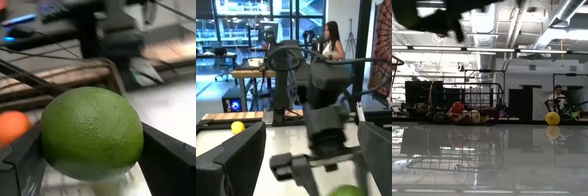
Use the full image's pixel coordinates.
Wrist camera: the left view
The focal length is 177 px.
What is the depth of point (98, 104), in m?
0.08
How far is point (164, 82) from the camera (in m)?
0.41
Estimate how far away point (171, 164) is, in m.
0.07
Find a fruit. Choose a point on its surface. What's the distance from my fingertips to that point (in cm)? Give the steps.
Where the fingertips would meet: at (90, 128), depth ≈ 10.9 cm
Fruit: at (53, 144), depth ≈ 8.1 cm
Forward = object depth - fingertip depth = 8.1 - 10.9 = -2.8 cm
Right of the fingertips ≈ -2.0 cm
Down from the fingertips ≈ 0.3 cm
Total distance = √(forward² + right² + down²) = √((-2.8)² + (-2.0)² + 0.3²) = 3.5 cm
